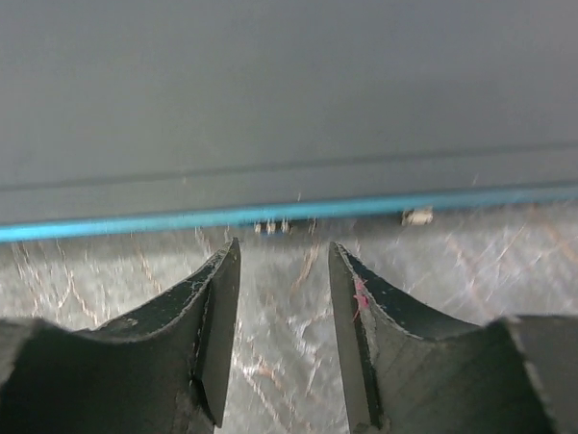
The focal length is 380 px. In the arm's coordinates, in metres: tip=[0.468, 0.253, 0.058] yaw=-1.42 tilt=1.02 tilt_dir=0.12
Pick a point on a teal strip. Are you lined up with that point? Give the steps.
Teal strip: pixel (235, 217)
Spot straight below the gripper: (281, 257)
Offset right in the image ≈ -0.020 m
Offset up in the image ≈ 0.015 m
Image right, in the arm's axes = (cos(yaw), sin(yaw)) = (cos(-1.42), sin(-1.42)) = (0.150, -0.989)
Image up, in the arm's axes = (-sin(yaw), cos(yaw)) = (0.989, 0.150)
Move = offset right × image right + offset up × image up = -0.020 × (0.150, -0.989) + 0.015 × (0.989, 0.150) = (0.012, 0.022) m
New position = tip + move = (0.468, 0.253) + (0.012, 0.022) = (0.480, 0.275) m
Distance to move = √(0.012² + 0.022²) = 0.025 m
Lined up (within 0.02 m)? 0.025 ≥ 0.02, so no
